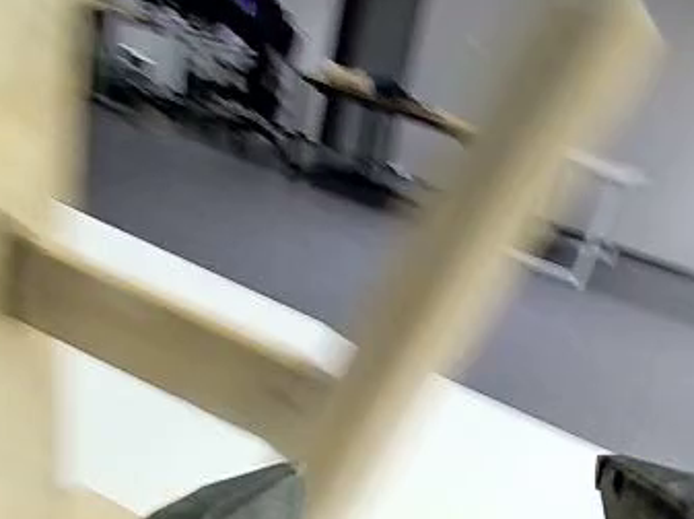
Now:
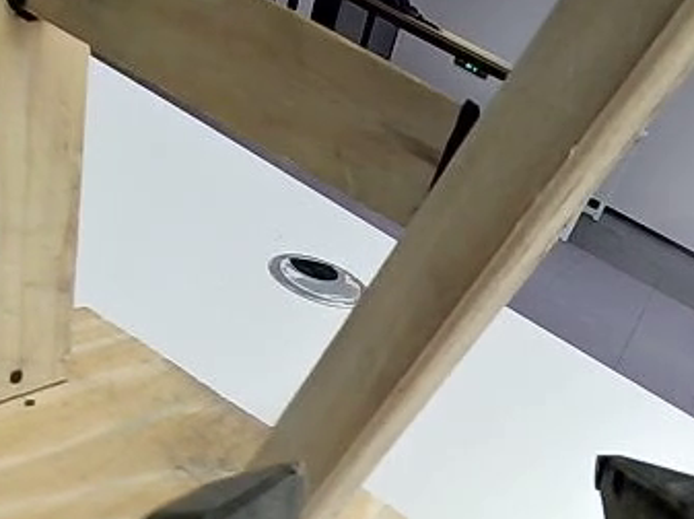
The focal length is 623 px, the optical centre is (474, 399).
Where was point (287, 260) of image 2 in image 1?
hidden
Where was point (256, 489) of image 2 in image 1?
on the gripper
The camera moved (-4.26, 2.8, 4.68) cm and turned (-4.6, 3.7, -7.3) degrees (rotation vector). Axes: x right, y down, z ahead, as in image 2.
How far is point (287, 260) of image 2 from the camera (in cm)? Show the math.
Same point in image 1: hidden, so can't triangulate
Depth ≈ 34.3 cm
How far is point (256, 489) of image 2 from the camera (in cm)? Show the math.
Same point in image 1: it moves with the camera, so can't triangulate
Depth ≈ 8.3 cm
